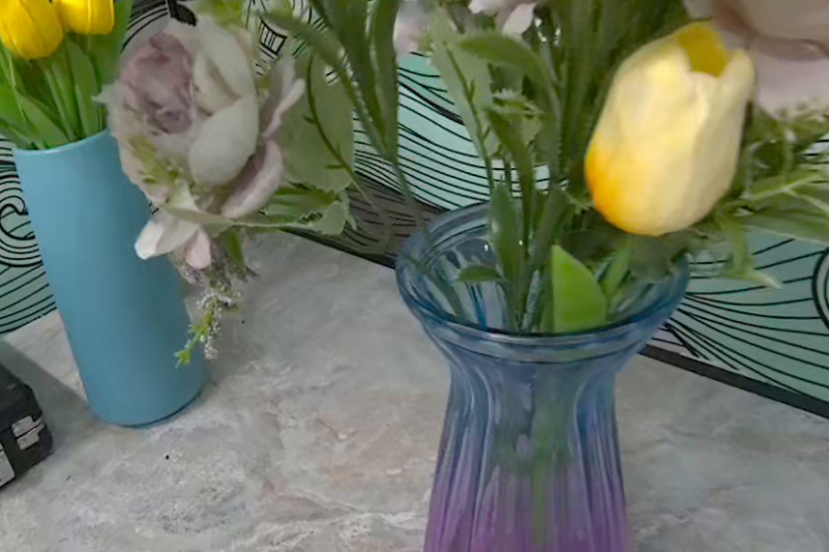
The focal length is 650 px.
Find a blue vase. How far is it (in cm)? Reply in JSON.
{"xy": [112, 291], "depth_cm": 47.6}
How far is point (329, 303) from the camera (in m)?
0.668
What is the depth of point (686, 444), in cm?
46.6
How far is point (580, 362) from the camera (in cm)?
20.6
